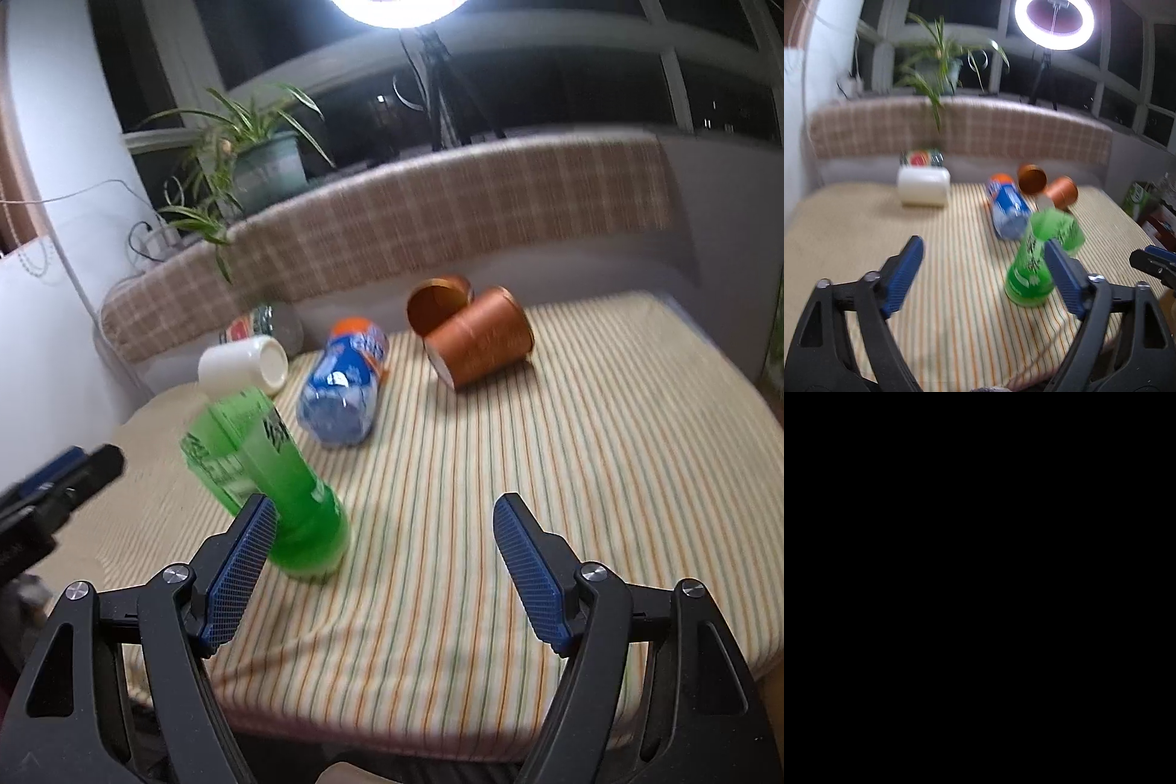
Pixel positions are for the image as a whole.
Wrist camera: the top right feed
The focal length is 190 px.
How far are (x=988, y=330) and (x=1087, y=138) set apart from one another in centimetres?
55.6

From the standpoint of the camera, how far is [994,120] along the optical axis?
41.9cm

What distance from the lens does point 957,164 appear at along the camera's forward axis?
46.8cm

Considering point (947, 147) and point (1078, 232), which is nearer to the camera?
point (1078, 232)

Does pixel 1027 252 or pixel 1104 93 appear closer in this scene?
pixel 1027 252

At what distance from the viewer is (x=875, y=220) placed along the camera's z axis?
1.007ft

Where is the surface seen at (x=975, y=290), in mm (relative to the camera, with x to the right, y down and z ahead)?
(-5, 125, 226)

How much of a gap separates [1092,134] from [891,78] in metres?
1.115

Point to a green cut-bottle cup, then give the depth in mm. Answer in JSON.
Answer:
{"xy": [1034, 266], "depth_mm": 169}

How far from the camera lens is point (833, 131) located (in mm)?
341

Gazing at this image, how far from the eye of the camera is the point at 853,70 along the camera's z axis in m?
0.499

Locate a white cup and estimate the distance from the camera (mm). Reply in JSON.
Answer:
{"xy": [923, 187], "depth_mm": 329}

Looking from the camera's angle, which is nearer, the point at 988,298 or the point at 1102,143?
the point at 988,298

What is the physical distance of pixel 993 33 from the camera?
81.2 centimetres

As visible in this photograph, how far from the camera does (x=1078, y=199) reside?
0.456 m

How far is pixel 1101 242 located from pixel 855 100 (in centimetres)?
82.4

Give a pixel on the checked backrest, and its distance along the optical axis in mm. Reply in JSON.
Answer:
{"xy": [966, 127], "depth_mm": 417}

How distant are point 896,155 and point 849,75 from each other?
43.3 cm

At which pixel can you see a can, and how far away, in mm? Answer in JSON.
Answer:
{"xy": [920, 158], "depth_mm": 388}

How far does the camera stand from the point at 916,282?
0.221m

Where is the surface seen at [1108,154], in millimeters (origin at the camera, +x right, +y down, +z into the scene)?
(447, -141, 524)
